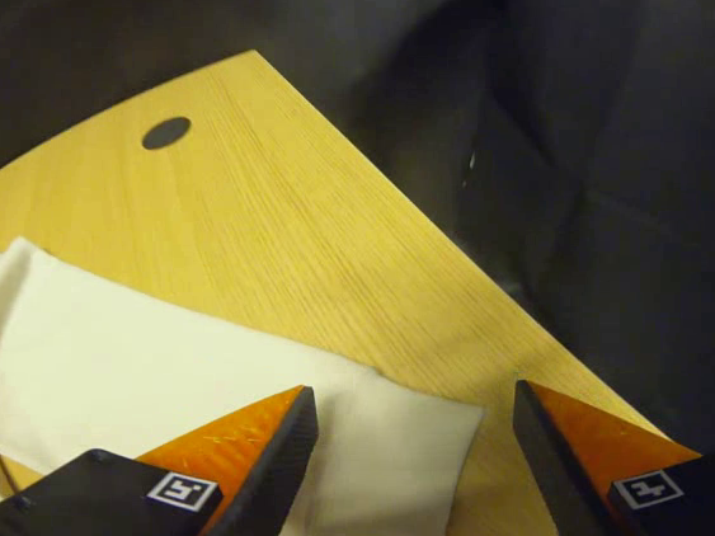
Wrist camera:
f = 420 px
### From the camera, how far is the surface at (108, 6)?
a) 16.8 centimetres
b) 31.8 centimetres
b)

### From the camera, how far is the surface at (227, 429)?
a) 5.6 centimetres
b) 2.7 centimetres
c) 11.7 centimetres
c)

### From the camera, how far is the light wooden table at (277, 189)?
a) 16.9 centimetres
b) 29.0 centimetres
b)

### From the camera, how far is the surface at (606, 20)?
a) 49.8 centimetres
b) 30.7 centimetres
b)

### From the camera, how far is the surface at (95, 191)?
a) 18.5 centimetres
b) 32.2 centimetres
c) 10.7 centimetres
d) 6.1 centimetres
b)

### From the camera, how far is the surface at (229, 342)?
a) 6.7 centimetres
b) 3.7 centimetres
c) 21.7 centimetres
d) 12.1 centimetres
c)

